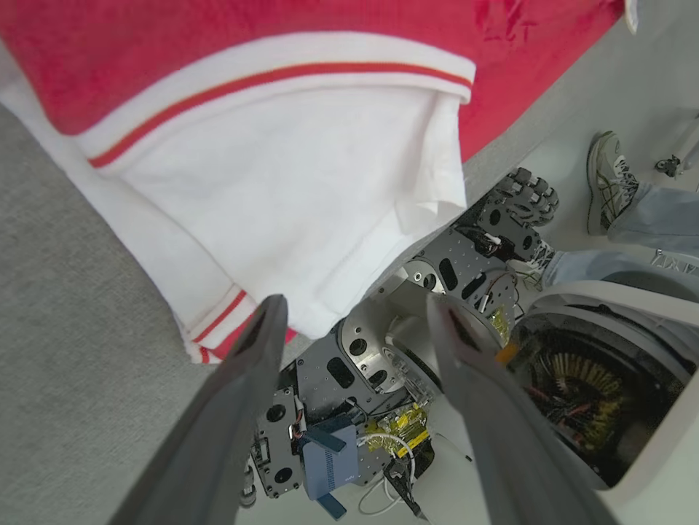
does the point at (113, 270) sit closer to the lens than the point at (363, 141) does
yes
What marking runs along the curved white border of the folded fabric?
A thin red stripe
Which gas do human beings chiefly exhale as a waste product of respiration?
Carbon dioxide
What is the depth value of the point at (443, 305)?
about 3.8 inches
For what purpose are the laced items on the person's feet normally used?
Protecting the feet while walking
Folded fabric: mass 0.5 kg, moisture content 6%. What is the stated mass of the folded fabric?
0.5 kg
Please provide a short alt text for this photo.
A gripper is positioned over folded fabric on a grey surface, with robotic hardware and a person's feet below.
